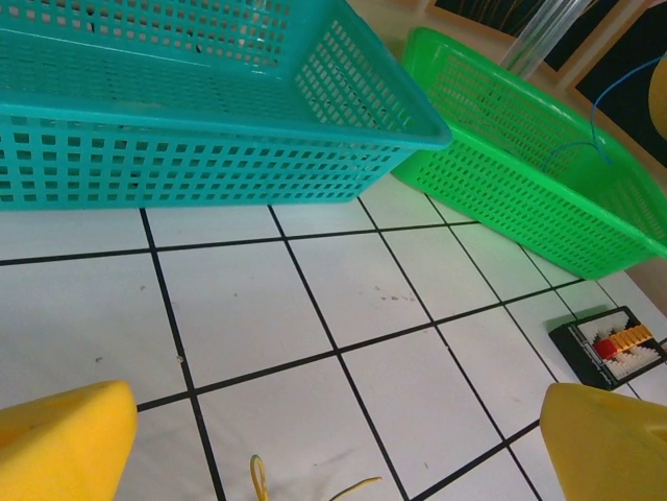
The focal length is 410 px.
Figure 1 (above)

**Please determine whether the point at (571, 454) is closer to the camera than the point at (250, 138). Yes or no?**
yes

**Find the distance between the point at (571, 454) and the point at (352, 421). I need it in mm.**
187

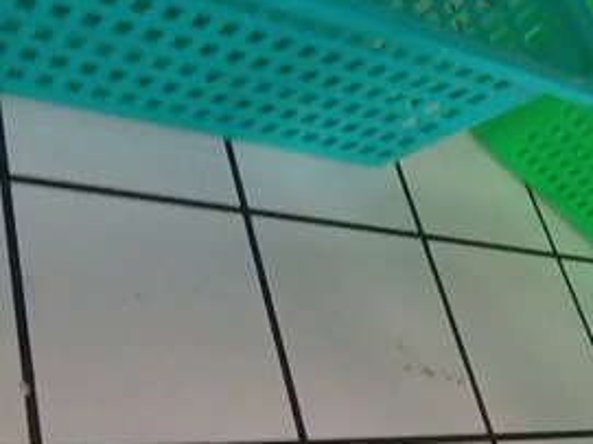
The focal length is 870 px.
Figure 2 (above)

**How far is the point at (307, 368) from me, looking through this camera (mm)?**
327

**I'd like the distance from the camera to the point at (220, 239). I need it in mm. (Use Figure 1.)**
301

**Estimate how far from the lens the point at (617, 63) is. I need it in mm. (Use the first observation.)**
612

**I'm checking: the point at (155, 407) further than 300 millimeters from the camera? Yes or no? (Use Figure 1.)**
no

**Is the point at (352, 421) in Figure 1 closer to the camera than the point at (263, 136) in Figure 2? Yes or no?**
yes

